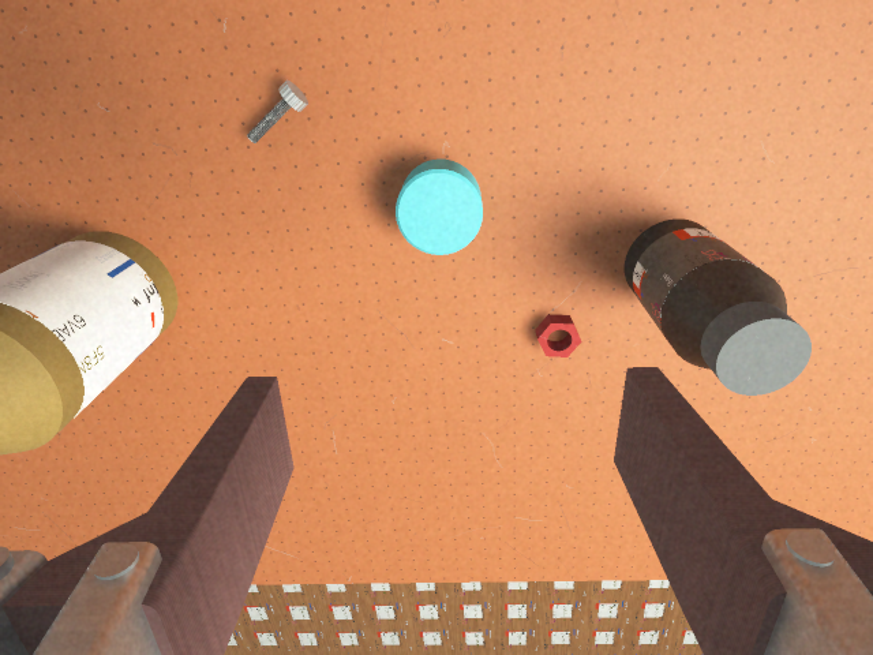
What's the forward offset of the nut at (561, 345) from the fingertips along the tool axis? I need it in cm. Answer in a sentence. Along the gripper's pointing direction, the nut at (561, 345) lies ahead of the fingertips by 15.2 cm.
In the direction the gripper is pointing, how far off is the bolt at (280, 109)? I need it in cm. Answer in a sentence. The forward offset of the bolt at (280, 109) from the gripper's fingertips along the gripper's pointing direction is 14.9 cm.
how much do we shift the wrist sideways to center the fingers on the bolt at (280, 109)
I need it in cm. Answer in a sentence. Taken left-right from the claw, the bolt at (280, 109) is located 6.9 cm left.
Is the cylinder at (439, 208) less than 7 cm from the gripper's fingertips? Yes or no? no
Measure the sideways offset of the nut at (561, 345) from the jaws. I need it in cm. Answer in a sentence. The horizontal offset in the image from the tool tip to the nut at (561, 345) is 6.1 cm right.
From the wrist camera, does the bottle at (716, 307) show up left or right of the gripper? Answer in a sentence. To center on the bottle at (716, 307), the arm must translate right.
